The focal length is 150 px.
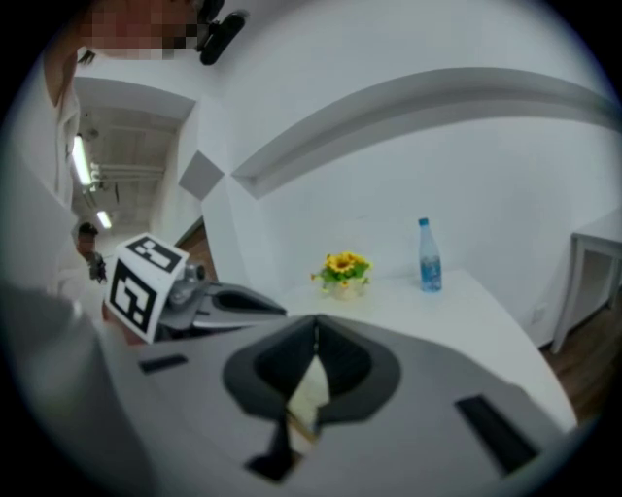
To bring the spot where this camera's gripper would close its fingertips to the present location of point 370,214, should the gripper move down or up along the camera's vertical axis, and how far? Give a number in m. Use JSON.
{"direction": "up", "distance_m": 0.184}

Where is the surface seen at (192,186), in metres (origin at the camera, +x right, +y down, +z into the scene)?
(-0.787, -0.386, 0.756)

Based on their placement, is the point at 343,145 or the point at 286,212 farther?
the point at 286,212

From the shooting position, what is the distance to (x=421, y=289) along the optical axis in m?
0.407

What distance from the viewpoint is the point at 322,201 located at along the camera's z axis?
25.65 inches

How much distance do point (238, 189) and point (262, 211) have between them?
18.5cm

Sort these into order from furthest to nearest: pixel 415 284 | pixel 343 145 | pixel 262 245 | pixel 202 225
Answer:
pixel 202 225, pixel 262 245, pixel 343 145, pixel 415 284

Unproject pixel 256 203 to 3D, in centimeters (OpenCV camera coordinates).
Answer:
(-34.8, -25.8, 83.0)

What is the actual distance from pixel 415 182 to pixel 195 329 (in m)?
0.686

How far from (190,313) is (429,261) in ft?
1.681

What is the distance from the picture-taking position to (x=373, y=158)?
51.4 cm

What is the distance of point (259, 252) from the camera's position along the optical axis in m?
0.788

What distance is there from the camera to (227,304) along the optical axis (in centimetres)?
16.6

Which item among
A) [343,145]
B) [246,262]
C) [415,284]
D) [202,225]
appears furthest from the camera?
[202,225]

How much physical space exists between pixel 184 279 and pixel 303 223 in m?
0.616

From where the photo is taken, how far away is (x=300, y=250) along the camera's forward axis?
0.757 meters

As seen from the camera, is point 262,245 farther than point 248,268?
Yes

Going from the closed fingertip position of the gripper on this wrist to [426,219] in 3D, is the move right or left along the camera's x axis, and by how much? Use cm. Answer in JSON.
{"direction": "right", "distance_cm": 32.8}

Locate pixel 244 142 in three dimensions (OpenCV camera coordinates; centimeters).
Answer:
(-35.4, -53.0, 61.4)

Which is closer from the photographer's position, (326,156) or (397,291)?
(397,291)

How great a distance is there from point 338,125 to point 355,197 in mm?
340

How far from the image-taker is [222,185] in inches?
27.79

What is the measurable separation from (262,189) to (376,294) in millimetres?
790

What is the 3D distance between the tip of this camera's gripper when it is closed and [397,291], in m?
0.465

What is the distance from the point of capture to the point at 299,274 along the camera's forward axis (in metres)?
0.790

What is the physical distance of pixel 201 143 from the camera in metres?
0.565

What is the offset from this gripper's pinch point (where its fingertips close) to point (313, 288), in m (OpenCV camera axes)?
(0.004, 0.156, 0.591)
